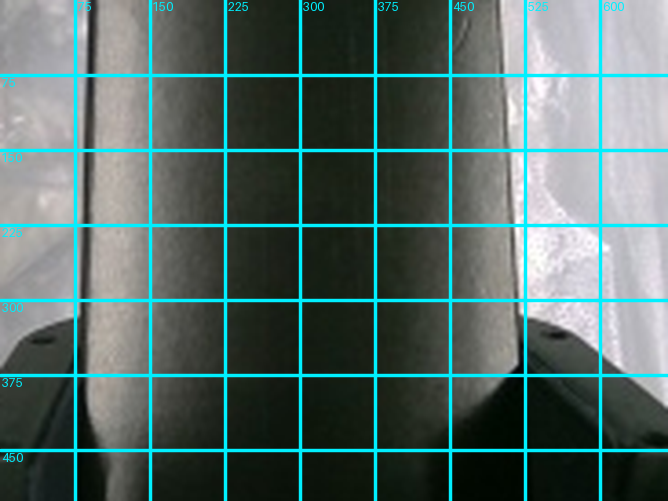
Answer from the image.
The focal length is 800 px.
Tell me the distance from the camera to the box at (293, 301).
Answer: 3.5 inches
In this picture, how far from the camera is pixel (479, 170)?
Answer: 3.8 inches
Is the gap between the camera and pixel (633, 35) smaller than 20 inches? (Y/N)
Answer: Y
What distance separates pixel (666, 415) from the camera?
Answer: 3.0 inches
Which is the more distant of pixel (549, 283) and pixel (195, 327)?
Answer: Pixel (549, 283)
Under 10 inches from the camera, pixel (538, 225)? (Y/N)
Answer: Y
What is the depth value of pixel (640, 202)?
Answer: 7.1 inches
